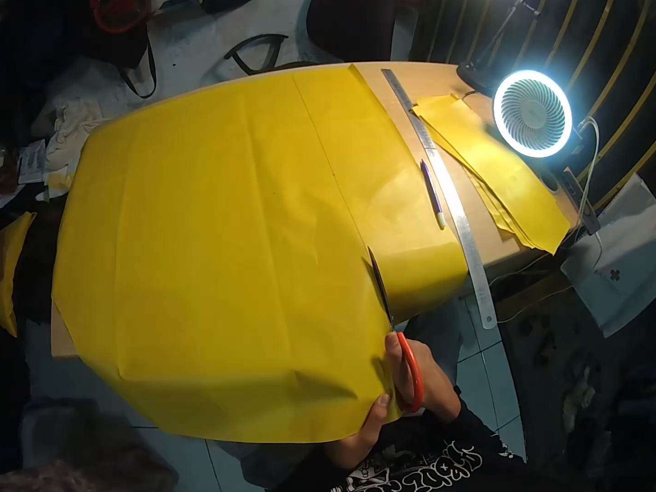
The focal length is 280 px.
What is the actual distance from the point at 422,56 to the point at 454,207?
1.154m

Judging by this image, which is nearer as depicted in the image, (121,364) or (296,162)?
(121,364)

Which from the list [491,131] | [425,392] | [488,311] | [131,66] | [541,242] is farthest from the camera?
[131,66]

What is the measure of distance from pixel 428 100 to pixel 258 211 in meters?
0.448

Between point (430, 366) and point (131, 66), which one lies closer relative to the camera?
point (430, 366)

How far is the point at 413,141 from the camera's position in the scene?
0.486 m

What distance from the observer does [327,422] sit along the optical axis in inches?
10.62

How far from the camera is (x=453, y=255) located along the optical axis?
386 millimetres

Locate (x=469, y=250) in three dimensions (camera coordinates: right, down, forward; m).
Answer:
(0.217, 0.008, 0.394)

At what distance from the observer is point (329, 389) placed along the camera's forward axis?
0.280 meters

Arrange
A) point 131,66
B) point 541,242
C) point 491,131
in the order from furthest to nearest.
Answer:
point 131,66, point 491,131, point 541,242

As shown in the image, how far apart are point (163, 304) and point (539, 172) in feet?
2.472

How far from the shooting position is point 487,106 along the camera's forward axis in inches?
21.90

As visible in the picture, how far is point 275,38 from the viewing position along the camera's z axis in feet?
3.356

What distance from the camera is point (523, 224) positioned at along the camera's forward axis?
0.417m

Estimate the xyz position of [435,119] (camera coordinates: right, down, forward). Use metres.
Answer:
(0.230, -0.262, 0.517)

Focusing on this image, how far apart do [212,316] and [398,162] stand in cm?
38.1

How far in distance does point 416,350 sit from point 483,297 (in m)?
0.139

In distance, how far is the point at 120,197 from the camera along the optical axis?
0.404 m

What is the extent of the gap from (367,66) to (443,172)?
0.366 m

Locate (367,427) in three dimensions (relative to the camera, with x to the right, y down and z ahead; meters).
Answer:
(0.048, 0.205, 0.267)

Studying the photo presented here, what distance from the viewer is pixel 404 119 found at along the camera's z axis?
0.516 metres

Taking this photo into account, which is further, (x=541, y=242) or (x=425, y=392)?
(x=541, y=242)
